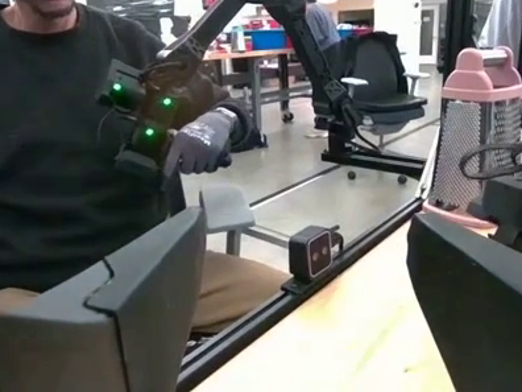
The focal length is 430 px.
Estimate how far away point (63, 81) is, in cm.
64.1
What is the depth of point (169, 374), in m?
0.081
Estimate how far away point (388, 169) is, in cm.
89.7
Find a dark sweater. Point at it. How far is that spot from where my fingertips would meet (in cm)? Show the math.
Where the fingertips would meet: at (311, 224), depth ≈ 10.9 cm
Dark sweater: at (15, 173), depth ≈ 61.9 cm
Forward = object depth − fingertip depth = 61.9 − 10.9 = 51.0 cm
Right of the fingertips ≈ -38.0 cm
Down from the fingertips ≈ 1.4 cm
Total distance = √(forward² + right² + down²) = √(51.0² + (-38.0)² + 1.4²) = 63.6 cm
